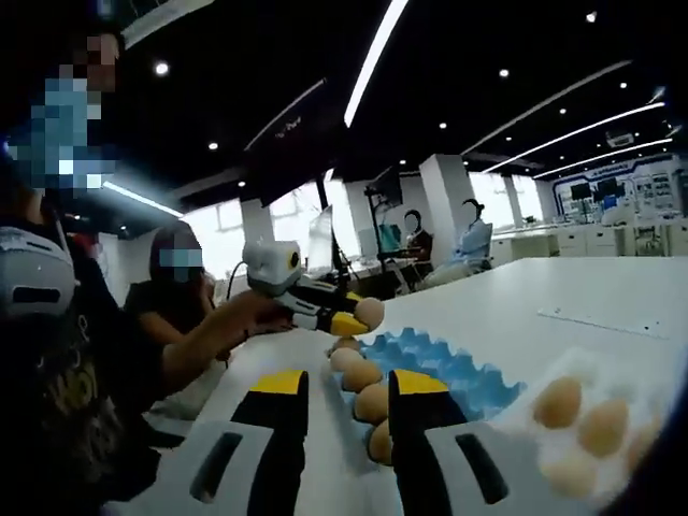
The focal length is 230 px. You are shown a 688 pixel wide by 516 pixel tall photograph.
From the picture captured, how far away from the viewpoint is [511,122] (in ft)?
8.255

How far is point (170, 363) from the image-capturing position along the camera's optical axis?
9.49 inches

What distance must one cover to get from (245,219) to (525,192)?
764.1cm

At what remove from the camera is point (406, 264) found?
227.8 cm

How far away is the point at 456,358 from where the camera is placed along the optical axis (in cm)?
22.1

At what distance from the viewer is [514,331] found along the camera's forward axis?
0.922 feet

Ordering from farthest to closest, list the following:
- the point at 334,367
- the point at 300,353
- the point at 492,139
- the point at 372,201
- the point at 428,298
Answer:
1. the point at 492,139
2. the point at 372,201
3. the point at 428,298
4. the point at 300,353
5. the point at 334,367

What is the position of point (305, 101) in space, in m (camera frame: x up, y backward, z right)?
(0.651, -0.714, -0.169)

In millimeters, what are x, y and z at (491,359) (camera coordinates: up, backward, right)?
(-125, -236, 190)

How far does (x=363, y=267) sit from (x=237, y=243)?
3.153 metres

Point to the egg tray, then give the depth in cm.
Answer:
(435, 366), 20.6 cm

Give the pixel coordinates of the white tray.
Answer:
[629,371]

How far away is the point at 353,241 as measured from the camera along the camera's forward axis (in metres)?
4.647

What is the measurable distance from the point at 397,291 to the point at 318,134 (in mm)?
1857

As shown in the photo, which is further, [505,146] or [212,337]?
[505,146]

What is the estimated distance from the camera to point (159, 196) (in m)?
3.105

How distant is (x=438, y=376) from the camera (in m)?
0.196

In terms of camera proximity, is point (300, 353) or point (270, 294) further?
point (300, 353)

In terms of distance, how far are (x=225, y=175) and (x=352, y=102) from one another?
8.616 feet
